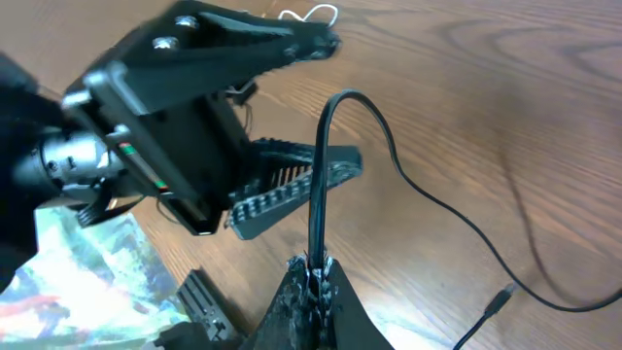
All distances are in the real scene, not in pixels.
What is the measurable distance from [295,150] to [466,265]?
337 millimetres

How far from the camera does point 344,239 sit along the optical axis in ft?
1.690

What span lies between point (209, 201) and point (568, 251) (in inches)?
16.34

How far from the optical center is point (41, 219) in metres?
0.751

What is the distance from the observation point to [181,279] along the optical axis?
0.670 metres

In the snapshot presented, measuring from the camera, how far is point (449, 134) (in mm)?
492

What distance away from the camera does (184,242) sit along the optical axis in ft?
2.323

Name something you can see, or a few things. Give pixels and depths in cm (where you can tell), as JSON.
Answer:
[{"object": "black cable", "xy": [392, 151]}, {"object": "small plug", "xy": [498, 298], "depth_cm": 38.3}]

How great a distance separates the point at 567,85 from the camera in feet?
1.421

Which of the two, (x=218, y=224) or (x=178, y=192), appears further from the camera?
(x=218, y=224)

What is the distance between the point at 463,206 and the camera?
1.453ft

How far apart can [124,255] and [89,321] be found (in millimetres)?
245

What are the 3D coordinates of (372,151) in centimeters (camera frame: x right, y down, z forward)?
(11.3, -3.9, 55.0)

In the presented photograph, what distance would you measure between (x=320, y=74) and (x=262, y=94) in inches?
6.16

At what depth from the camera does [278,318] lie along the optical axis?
0.064 m

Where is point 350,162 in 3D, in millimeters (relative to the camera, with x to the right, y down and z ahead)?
(23, -6, 171)

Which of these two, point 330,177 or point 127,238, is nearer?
point 330,177

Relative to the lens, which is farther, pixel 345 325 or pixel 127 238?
pixel 127 238
